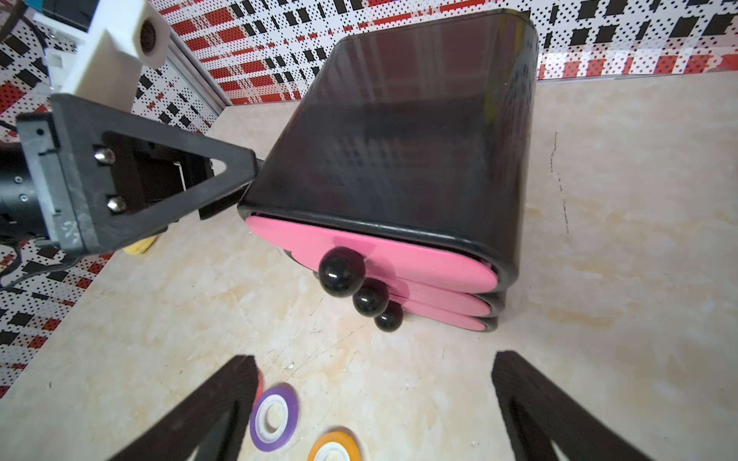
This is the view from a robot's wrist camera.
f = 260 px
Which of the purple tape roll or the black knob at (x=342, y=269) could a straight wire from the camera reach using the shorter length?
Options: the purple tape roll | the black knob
the black knob
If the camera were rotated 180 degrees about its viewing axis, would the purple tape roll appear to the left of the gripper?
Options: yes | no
no
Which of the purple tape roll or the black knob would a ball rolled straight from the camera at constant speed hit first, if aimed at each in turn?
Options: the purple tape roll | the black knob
the black knob
